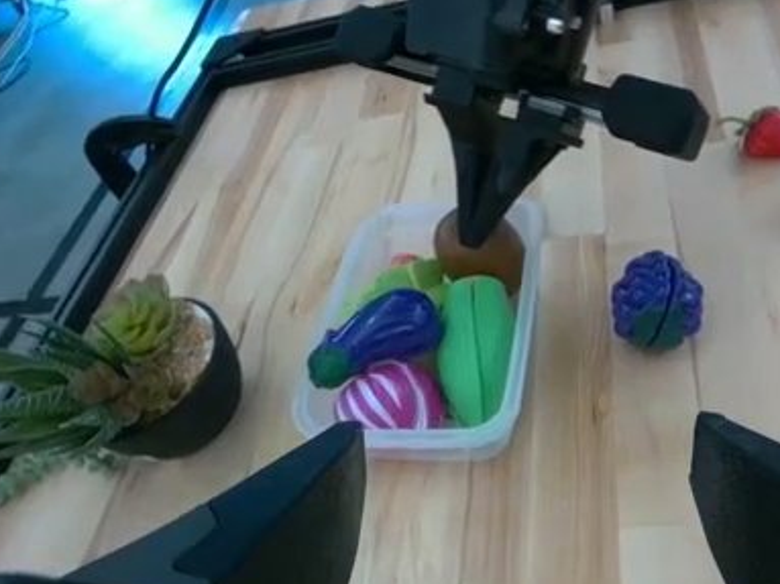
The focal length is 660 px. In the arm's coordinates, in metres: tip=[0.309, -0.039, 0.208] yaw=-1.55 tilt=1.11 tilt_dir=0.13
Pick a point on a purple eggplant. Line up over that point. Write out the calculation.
Purple eggplant: pixel (390, 328)
Where the gripper would land: below the picture
Gap right in the picture ≈ -0.081 m
Gap up in the picture ≈ 0.175 m
Picture right, in the arm's axes = (cos(yaw), sin(yaw)) = (cos(-1.55), sin(-1.55)) = (0.021, -1.000)
Picture up, in the arm's axes = (-sin(yaw), cos(yaw)) = (1.000, 0.021)
Move = gap right · picture right + gap up · picture up = -0.081 · (0.021, -1.000) + 0.175 · (1.000, 0.021) = (0.173, 0.085) m
New position = tip + move = (0.309, -0.039) + (0.173, 0.085) = (0.482, 0.046) m
Length of the move = √(0.173² + 0.085²) = 0.193 m
Lined up already (within 0.02 m)? 0.193 ≥ 0.02, so no
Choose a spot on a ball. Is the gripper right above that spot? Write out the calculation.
Ball: pixel (390, 397)
Where the gripper would land: below the picture
Gap right in the picture ≈ -0.086 m
Gap up in the picture ≈ 0.148 m
Picture right, in the arm's axes = (cos(yaw), sin(yaw)) = (cos(-1.55), sin(-1.55)) = (0.021, -1.000)
Picture up, in the arm's axes = (-sin(yaw), cos(yaw)) = (1.000, 0.021)
Move = gap right · picture right + gap up · picture up = -0.086 · (0.021, -1.000) + 0.148 · (1.000, 0.021) = (0.146, 0.089) m
New position = tip + move = (0.309, -0.039) + (0.146, 0.089) = (0.455, 0.050) m
Length of the move = √(0.146² + 0.089²) = 0.171 m
Lined up (within 0.02 m)? 0.171 ≥ 0.02, so no
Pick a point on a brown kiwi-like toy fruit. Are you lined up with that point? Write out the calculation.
Brown kiwi-like toy fruit: pixel (493, 261)
Where the gripper would land: below the picture
Gap right in the picture ≈ -0.026 m
Gap up in the picture ≈ 0.228 m
Picture right, in the arm's axes = (cos(yaw), sin(yaw)) = (cos(-1.55), sin(-1.55)) = (0.021, -1.000)
Picture up, in the arm's axes = (-sin(yaw), cos(yaw)) = (1.000, 0.021)
Move = gap right · picture right + gap up · picture up = -0.026 · (0.021, -1.000) + 0.228 · (1.000, 0.021) = (0.227, 0.031) m
New position = tip + move = (0.309, -0.039) + (0.227, 0.031) = (0.536, -0.008) m
Length of the move = √(0.227² + 0.031²) = 0.229 m
Lined up (within 0.02 m)? 0.229 ≥ 0.02, so no
